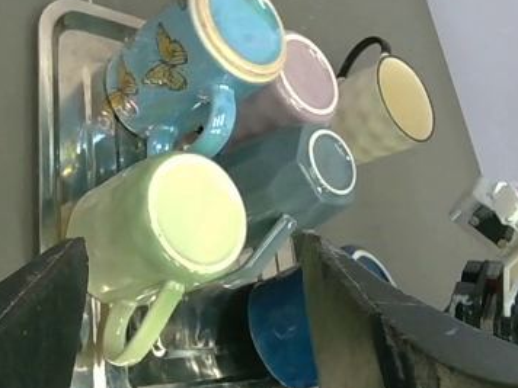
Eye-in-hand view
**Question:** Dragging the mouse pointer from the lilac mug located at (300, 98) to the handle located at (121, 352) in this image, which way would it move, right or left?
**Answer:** left

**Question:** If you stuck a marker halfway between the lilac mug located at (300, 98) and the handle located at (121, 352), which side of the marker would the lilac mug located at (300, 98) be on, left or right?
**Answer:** right

